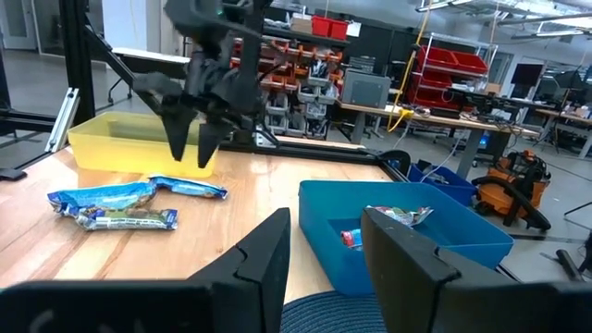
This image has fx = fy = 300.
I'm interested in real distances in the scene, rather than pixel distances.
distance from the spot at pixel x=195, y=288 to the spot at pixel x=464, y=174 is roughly 3.36 metres
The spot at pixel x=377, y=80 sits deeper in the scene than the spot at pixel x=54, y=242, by 1.95 metres.
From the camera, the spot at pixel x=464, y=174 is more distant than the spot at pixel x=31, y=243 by 2.61 metres.
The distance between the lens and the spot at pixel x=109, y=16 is 4.30 metres.
